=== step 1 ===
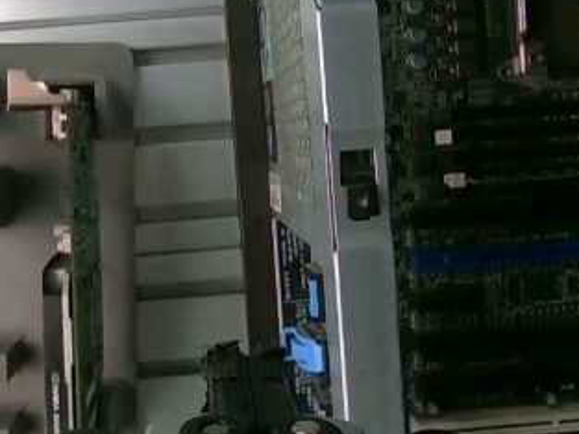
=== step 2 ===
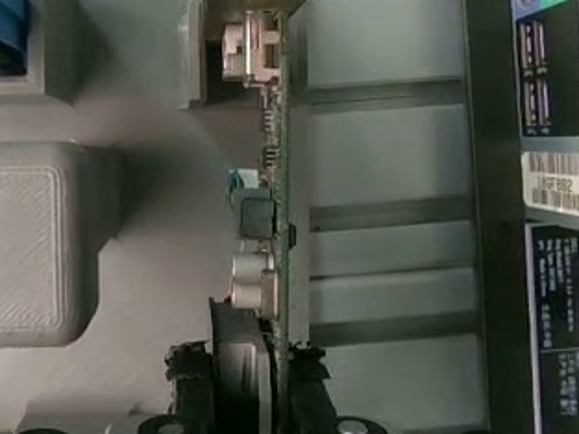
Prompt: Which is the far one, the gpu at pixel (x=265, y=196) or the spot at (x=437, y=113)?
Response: It's the spot at (x=437, y=113).

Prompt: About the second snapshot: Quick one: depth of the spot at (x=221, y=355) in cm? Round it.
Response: It's roughly 15 cm from the lens.

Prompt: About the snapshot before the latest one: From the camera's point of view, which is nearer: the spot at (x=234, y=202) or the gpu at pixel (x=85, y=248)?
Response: The nearer one is the gpu at pixel (x=85, y=248).

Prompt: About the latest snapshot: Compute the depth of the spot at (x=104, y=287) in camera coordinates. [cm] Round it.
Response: It's about 24 cm away.

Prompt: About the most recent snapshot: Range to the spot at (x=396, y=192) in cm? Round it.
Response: Roughly 25 cm.

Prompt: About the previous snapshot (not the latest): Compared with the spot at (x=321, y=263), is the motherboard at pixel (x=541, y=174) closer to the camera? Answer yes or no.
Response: No.

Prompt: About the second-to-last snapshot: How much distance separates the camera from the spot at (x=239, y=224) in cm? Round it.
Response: I'd say 37 cm.

